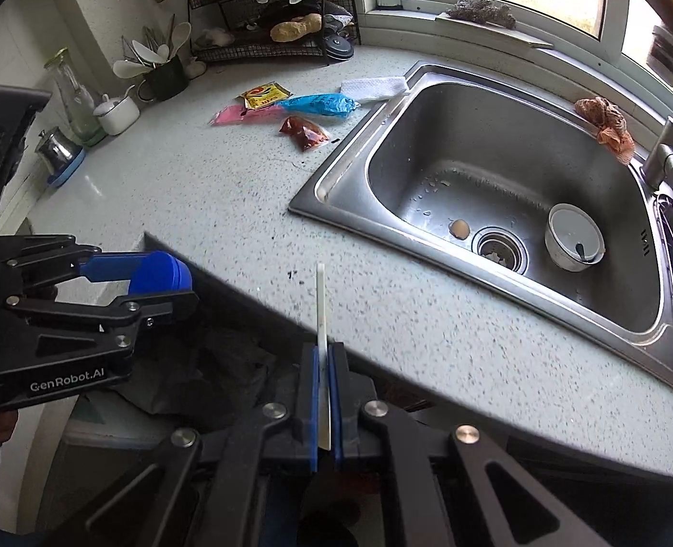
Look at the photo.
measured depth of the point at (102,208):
32.3 centimeters
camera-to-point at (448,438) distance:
7.0 centimeters
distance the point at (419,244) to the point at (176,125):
45.1 centimeters
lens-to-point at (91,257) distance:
12.5 centimeters
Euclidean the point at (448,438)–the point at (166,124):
58.7 centimeters
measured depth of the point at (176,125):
40.2 centimeters
